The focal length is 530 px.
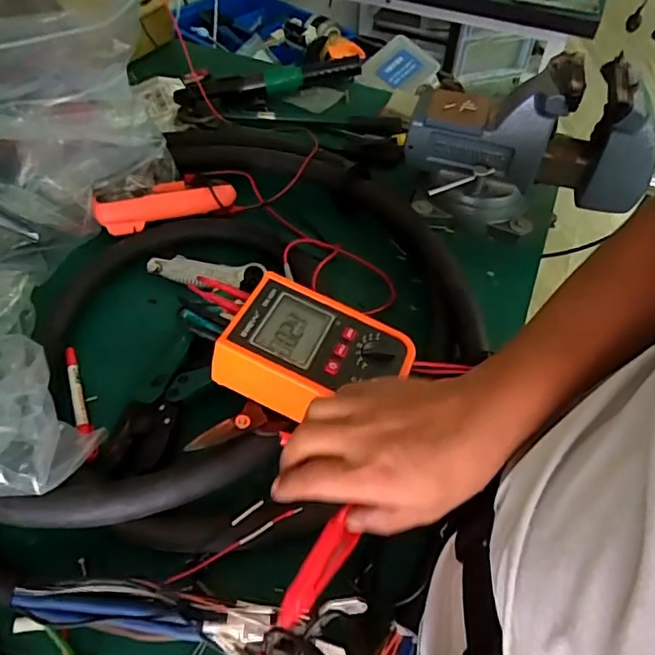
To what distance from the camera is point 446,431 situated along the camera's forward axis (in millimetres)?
316

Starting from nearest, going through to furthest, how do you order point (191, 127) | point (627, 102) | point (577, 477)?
point (577, 477)
point (627, 102)
point (191, 127)

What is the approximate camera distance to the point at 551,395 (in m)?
0.318

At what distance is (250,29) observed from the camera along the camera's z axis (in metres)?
1.231

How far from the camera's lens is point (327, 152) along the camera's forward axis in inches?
30.00

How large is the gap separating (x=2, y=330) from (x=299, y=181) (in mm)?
398

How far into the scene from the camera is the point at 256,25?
1234 mm

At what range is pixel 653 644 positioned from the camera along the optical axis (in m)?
0.202

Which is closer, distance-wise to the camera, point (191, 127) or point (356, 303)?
point (356, 303)

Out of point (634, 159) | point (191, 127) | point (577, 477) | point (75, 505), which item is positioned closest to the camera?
point (577, 477)

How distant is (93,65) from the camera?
1.645 feet

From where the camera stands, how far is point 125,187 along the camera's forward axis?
2.316 ft

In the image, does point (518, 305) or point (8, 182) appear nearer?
point (8, 182)

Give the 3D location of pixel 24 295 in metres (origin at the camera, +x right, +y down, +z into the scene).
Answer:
(-0.341, -0.037, 0.606)

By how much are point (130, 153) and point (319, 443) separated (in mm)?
521

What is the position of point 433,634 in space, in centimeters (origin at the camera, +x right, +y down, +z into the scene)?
(6.9, 20.0, 35.4)

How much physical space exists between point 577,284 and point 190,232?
0.477m

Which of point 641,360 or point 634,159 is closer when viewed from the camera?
point 641,360

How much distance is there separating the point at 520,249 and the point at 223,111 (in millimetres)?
500

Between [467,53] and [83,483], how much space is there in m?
2.142

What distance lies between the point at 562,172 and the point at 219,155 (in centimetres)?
46.7

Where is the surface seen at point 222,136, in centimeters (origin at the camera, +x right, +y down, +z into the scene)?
(-15.5, -28.4, 78.3)

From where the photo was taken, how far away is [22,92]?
0.469m
